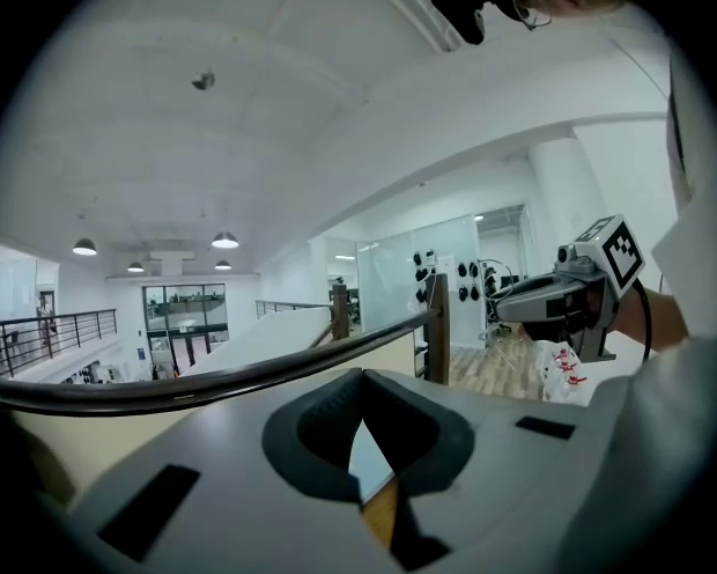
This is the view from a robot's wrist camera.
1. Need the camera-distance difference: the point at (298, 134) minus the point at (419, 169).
0.88 metres
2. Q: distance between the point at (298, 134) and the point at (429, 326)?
3.20 metres
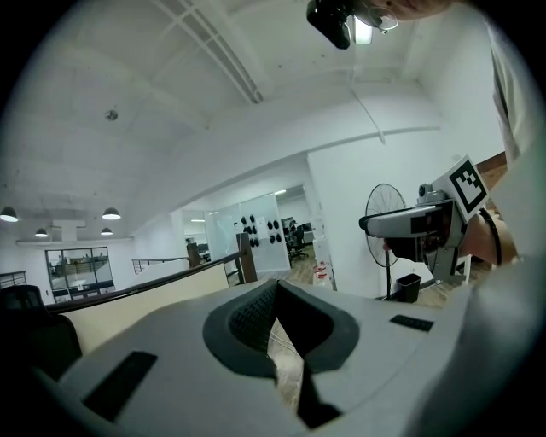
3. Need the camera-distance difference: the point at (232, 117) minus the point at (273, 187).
-1.88 metres
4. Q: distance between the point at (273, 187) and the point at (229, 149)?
2.04 metres
